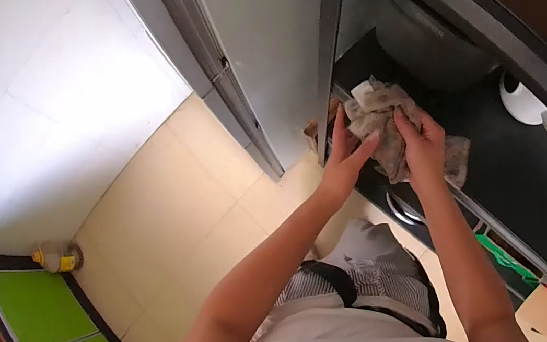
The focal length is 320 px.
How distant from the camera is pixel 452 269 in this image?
14.48 inches

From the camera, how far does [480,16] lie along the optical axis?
0.687ft

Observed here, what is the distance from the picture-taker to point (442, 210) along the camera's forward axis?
375 mm

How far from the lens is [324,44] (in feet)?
1.59

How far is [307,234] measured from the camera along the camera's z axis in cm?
42.0

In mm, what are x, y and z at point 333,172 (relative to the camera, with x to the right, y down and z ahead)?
(82, 3, 434)

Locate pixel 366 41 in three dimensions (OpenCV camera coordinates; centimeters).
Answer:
(17.8, -25.9, 58.5)

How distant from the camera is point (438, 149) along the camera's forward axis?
1.246ft

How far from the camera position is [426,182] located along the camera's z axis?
0.38m

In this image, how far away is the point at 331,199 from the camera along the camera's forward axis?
1.390 ft

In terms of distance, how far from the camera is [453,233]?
36.5cm

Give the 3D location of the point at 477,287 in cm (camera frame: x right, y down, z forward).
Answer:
(24.5, 16.1, 33.3)
